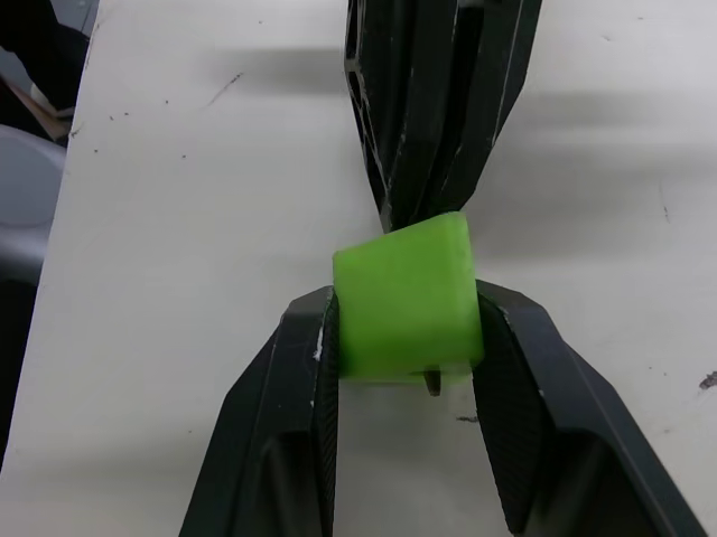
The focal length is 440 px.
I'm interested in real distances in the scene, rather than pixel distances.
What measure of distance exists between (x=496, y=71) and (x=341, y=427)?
7.5 cm

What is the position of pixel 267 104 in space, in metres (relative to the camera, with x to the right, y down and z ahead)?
(-0.026, -0.047, 0.127)

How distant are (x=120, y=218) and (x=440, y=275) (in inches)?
3.30

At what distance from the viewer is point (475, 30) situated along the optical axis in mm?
74

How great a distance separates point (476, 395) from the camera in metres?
0.085

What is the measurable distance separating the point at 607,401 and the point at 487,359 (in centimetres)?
2.2

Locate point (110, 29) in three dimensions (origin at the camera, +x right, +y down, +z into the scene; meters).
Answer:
(-0.079, -0.075, 0.138)

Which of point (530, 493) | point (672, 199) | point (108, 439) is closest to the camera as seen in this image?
point (530, 493)

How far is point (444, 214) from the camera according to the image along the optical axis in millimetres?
82

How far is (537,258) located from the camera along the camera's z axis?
0.107 meters

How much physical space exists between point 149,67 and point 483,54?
0.347 feet

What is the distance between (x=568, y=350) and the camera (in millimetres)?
67

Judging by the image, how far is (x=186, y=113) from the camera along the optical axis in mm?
126

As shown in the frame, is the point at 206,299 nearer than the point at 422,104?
No

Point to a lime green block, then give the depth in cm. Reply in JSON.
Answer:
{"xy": [406, 295], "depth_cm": 8.2}

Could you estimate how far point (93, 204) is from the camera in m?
0.114

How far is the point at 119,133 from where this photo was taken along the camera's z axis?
12.3cm

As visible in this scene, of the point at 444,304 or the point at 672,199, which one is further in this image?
the point at 672,199
